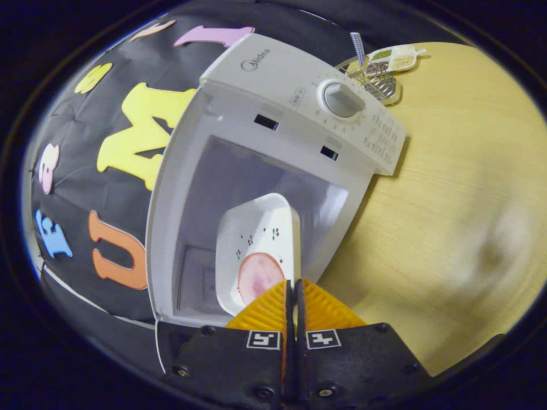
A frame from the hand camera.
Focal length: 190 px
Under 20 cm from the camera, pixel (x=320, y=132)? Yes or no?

Yes.

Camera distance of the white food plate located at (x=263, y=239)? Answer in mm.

190 mm.

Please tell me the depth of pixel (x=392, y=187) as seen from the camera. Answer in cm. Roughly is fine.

21 cm.

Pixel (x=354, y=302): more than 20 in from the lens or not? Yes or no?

No.

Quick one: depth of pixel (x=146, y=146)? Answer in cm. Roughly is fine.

44 cm.

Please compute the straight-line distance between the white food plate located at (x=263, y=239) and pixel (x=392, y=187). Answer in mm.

192 mm.

